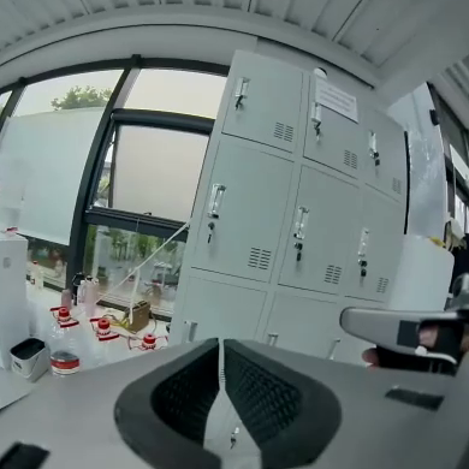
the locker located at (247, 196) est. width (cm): 26.4
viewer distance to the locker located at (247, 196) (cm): 56.3
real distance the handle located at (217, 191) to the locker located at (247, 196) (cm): 9.6
